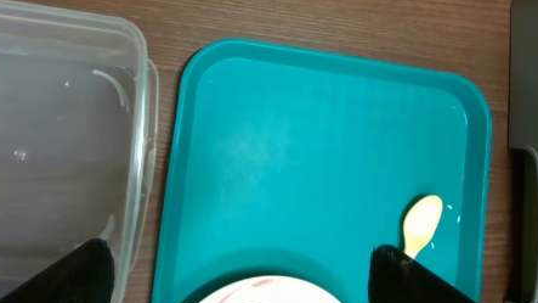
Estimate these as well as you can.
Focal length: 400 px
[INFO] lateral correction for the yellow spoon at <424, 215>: Right.
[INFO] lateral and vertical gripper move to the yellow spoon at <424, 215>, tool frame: Right by 17 centimeters, down by 17 centimeters.
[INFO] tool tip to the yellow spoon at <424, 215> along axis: 22 centimeters.
